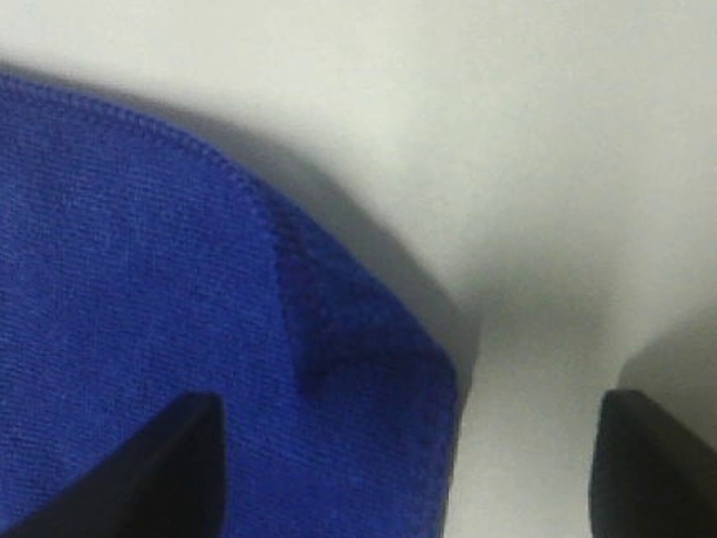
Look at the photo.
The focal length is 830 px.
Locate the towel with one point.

(62, 333)

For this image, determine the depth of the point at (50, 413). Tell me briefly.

About 17.7 centimeters from the camera.

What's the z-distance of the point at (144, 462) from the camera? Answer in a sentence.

The depth is 9.6 centimeters.

